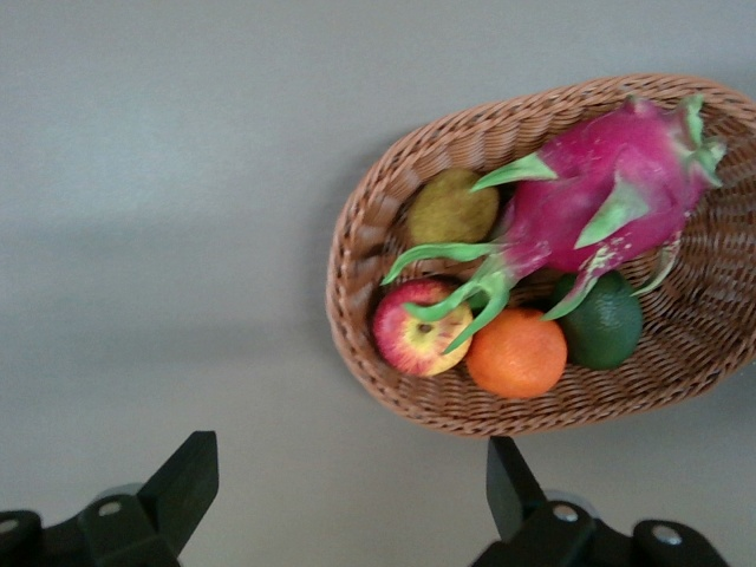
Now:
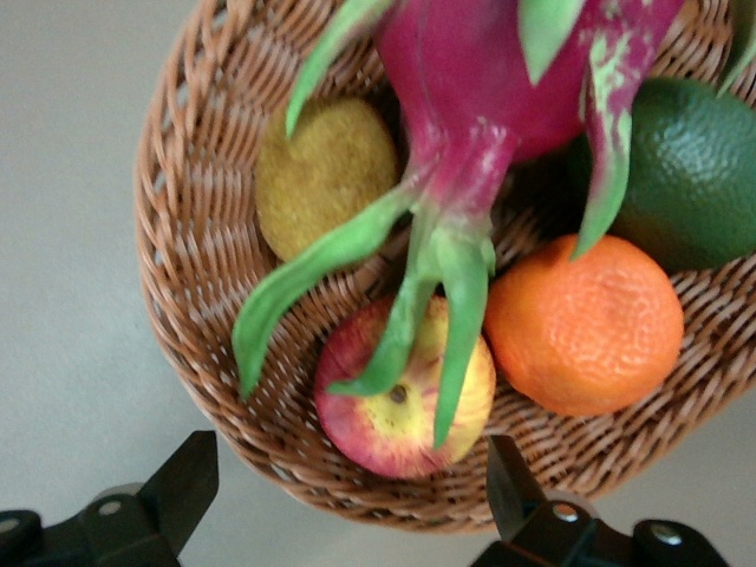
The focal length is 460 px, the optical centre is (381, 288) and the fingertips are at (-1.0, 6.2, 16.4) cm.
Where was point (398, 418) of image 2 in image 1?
[417, 339]
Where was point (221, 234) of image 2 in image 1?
[390, 200]
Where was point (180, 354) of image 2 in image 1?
[340, 242]
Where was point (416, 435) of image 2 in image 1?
[421, 351]
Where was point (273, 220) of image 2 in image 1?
[425, 214]
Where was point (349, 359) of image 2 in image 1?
[416, 298]
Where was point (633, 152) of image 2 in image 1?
[588, 294]
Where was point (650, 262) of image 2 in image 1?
[564, 343]
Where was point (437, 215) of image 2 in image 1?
[502, 265]
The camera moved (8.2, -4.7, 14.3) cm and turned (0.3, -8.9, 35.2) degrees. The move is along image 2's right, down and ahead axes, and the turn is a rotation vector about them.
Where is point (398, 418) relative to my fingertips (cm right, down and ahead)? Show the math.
In image 1: (417, 339)
Lens distortion: small
Corrected for the turn = (417, 339) rotated by (-0.3, 8.9, -35.2) degrees = (510, 290)
Parallax in y = 290 - 418 = -128 px
Pixels from centre = 290 - 288 = 2 px
Depth = (focal length × move down - pixels from centre × move ahead) / parallax = (460 × (-4.7) - 2 × 14.3) / (-128) = (-2162 - 28.6) / (-128) = -2190.6 / (-128) = 17.1 cm
Right of the camera = (x - centre x) × depth / focal length = (398 - 381) × 17.1 / 460 = 0.6 cm
Down from the camera = (y - centre y) × depth / focal length = (418 - 288) × 17.1 / 460 = 4.8 cm
Offset = (right, down, depth) - fingertips = (0.6, 4.8, 17.1) - (-1.0, 6.2, 16.4) = (1.6, -1.4, 0.7) cm
Between the fingers? maybe
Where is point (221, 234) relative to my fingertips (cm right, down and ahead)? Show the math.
In image 1: (390, 200)
Lens distortion: small
Corrected for the turn = (390, 200) rotated by (-0.3, 8.9, -35.2) degrees = (405, 191)
Parallax in x = 405 - 221 = 184 px
Pixels from centre = 405 - 381 = 24 px
Depth = (focal length × move right - pixels from centre × move ahead) / parallax = (460 × 8.2 - 24 × 14.3) / 184 = (3772 - 343.2) / 184 = 3428.8 / 184 = 18.6 cm
Right of the camera = (x - centre x) × depth / focal length = (221 - 381) × 18.6 / 460 = -6.5 cm
Down from the camera = (y - centre y) × depth / focal length = (234 - 288) × 18.6 / 460 = -2.2 cm
Offset = (right, down, depth) - fingertips = (-6.5, -2.2, 18.6) - (-1.0, 6.2, 16.4) = (-5.5, -8.4, 2.2) cm
Between the fingers? no
